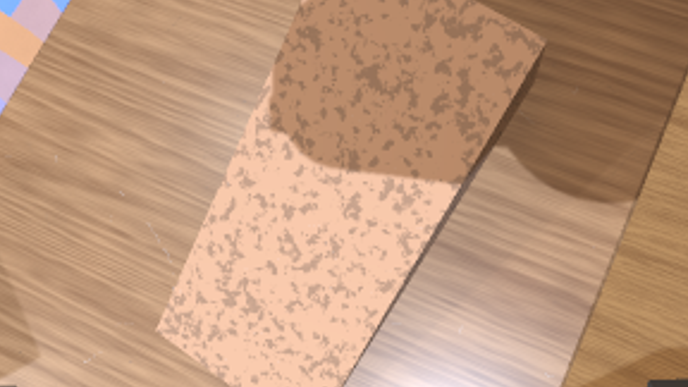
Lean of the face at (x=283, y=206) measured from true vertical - 75°
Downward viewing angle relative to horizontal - 75°
